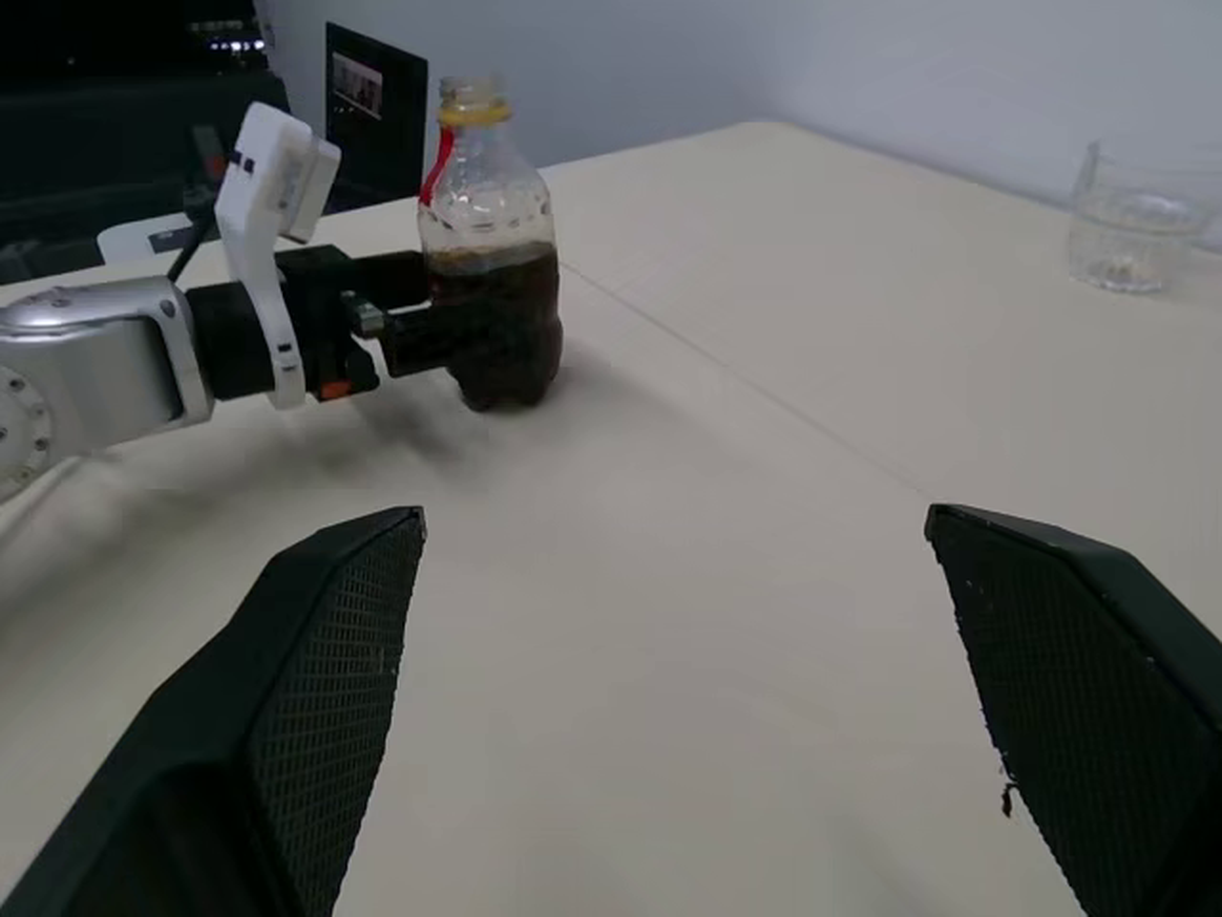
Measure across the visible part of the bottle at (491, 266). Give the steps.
Real size ≈ 15.8 cm
Endpoints: (468, 80), (508, 404)
Apparent size = √((508 − 468)² + (404 − 80)²) = 326 px
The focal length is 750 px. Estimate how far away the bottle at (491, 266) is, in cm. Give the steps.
Distance from the camera = focal length × real size ÷ apparent size = 750 × 15.8 ÷ 326 = 36.3 cm
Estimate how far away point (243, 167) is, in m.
0.30
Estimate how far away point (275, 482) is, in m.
0.36
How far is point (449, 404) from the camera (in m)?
0.41
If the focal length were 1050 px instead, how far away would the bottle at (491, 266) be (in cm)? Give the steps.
Distance from the camera = focal length × real size ÷ apparent size = 1050 × 15.8 ÷ 326 = 50.9 cm
